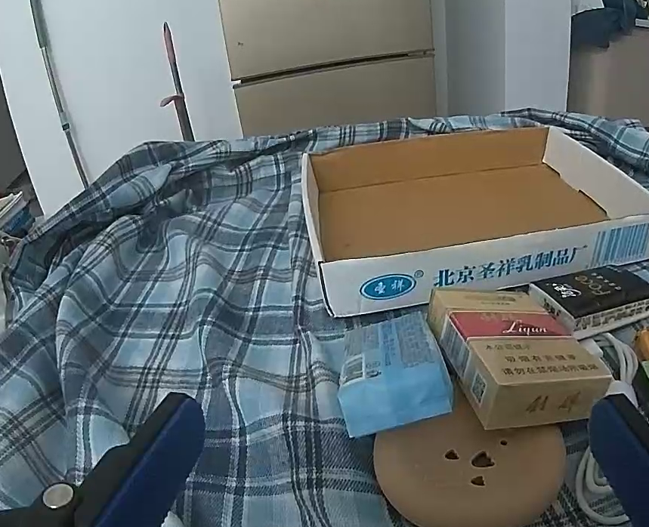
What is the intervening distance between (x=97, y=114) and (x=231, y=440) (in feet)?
5.43

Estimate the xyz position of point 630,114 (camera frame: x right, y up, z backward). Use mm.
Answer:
(1060, 539, -1317)

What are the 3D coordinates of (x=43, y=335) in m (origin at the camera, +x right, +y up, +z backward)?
(-0.186, -0.046, -0.261)

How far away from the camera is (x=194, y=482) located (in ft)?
0.63

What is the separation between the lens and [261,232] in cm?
37.9

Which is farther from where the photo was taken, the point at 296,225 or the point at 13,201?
the point at 13,201

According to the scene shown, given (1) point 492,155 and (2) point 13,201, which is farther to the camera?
(2) point 13,201

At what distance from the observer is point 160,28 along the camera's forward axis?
4.567 ft

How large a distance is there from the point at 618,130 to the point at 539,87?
103.5cm

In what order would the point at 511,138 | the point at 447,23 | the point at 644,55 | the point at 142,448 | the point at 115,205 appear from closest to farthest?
the point at 142,448
the point at 115,205
the point at 511,138
the point at 644,55
the point at 447,23

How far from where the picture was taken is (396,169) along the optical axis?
0.41m

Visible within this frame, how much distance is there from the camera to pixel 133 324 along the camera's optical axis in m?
0.30

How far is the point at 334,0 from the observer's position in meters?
0.99

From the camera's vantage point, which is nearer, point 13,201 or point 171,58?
point 13,201

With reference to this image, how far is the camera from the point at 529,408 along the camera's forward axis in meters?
0.16

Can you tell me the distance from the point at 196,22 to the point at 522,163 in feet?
4.56

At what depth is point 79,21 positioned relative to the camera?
4.313ft

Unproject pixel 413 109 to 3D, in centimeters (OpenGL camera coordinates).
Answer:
(22.9, 41.2, -117.1)

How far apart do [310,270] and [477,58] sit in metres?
1.35

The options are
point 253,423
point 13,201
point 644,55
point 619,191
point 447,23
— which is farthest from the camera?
point 447,23

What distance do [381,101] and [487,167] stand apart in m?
0.81

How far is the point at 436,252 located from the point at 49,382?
0.24m

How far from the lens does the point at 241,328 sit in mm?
281
